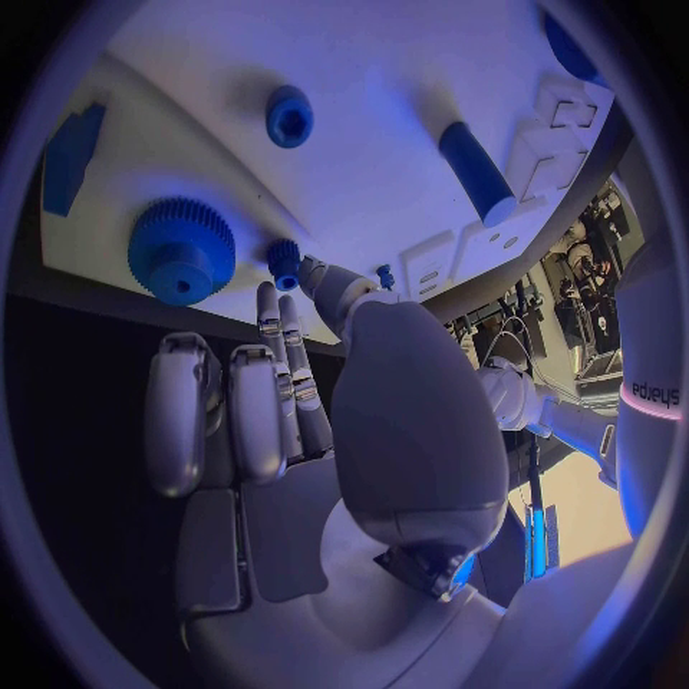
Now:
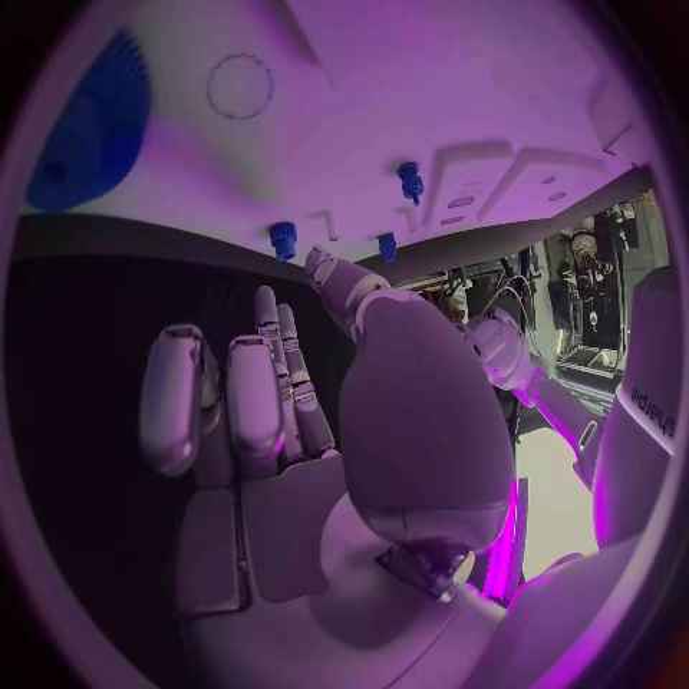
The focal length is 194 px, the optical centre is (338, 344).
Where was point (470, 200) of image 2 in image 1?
[435, 273]
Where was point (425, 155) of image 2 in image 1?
[393, 257]
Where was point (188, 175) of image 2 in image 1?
[245, 290]
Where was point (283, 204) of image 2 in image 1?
[302, 303]
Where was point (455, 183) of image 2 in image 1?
[418, 268]
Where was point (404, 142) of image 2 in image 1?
[375, 257]
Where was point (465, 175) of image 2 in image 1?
[424, 262]
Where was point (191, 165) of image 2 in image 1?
[248, 285]
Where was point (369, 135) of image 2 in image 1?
[353, 259]
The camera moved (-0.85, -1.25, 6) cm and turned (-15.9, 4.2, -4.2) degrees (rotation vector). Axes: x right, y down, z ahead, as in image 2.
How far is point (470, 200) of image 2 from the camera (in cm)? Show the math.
In image 1: (435, 273)
Lens distortion: too large to triangulate
Estimated depth ≈ 12.9 cm
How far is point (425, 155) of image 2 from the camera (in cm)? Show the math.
In image 1: (393, 257)
Lens distortion: too large to triangulate
Estimated depth ≈ 9.1 cm
